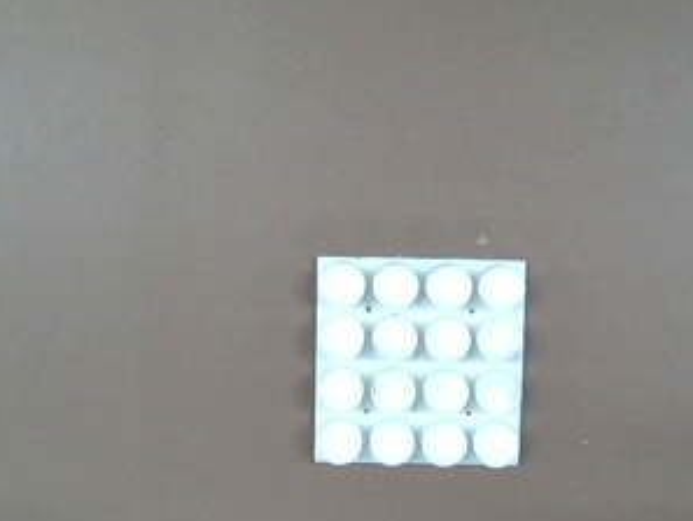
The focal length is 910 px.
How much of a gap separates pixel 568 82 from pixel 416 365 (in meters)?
0.195

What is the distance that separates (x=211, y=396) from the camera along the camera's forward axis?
22.23 inches

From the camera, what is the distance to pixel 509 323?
543 mm

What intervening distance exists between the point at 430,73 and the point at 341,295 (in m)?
0.145

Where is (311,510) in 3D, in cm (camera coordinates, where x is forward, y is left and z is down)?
(56.4, 2.2, 15.8)

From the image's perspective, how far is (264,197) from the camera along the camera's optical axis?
1.839 feet

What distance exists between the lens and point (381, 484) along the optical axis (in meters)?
0.562

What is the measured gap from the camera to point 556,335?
0.556 m

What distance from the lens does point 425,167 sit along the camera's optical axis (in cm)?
55.6

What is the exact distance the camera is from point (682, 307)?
1.811ft

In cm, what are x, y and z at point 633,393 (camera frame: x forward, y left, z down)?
(55.5, -17.9, 8.3)

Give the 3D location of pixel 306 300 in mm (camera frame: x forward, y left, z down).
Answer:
(561, 24, 25)

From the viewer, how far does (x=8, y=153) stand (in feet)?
1.854

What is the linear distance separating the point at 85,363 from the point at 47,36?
7.93 inches

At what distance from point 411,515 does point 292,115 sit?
0.259 metres

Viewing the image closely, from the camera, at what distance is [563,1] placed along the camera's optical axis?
0.550 meters

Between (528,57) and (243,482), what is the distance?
1.037 ft

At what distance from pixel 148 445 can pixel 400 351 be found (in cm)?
17.0
